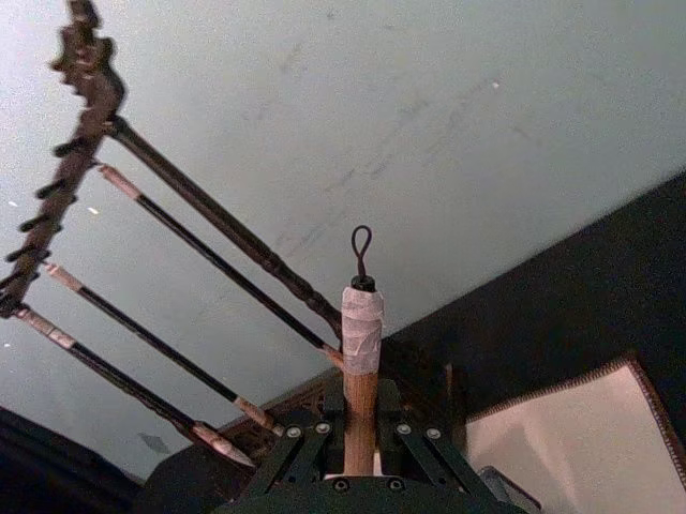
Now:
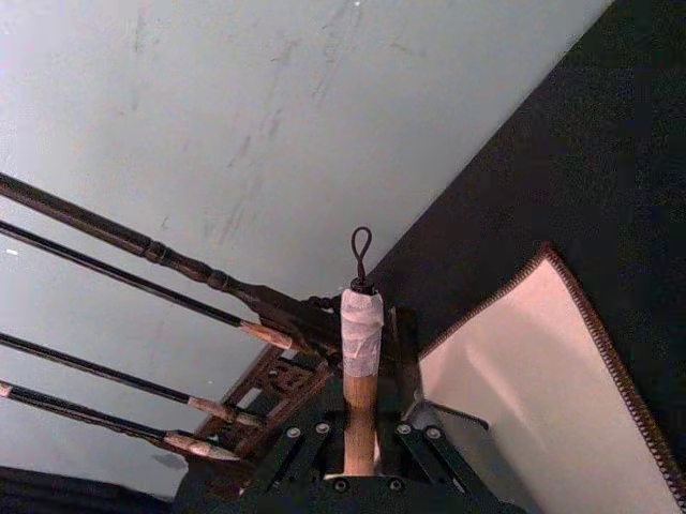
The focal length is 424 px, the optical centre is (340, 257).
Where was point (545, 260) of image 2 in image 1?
[625, 367]
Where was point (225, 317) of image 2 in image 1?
[310, 336]
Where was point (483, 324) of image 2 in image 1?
[546, 408]
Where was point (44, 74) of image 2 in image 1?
[191, 69]
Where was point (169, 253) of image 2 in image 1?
[283, 267]
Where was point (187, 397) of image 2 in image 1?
[234, 397]
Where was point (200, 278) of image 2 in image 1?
[302, 296]
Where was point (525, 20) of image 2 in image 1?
[642, 139]
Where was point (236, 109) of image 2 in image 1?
[351, 144]
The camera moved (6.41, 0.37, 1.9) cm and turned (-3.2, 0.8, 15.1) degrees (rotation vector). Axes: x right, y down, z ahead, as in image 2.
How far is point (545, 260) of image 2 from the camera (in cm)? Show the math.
Match in image 1: (625, 367)
Lens distortion: small
With the camera's turn undone = (625, 367) rotated by (3.2, -0.8, -15.1) degrees = (630, 266)
Disparity in x = 630 - 545 = 85 px
Pixels from centre = 630 - 340 = 290 px
Depth = (focal length · move right - pixels from centre · move ahead) / disparity = (424 · 6.41 - 290 · 1.9) / 85 = (2717.84 - 551) / 85 = 2166.84 / 85 = 25.5 cm
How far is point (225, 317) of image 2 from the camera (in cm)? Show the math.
Match in image 1: (310, 336)
Lens distortion: small
With the camera's turn undone = (310, 336) rotated by (3.2, -0.8, -15.1) degrees = (323, 318)
Disparity in x = 323 - 225 = 98 px
Pixels from centre = 323 - 340 = -17 px
Depth = (focal length · move right - pixels from centre · move ahead) / disparity = (424 · 6.41 - (-17) · 1.9) / 98 = (2717.84 - (-32.3)) / 98 = 2750.14 / 98 = 28.1 cm
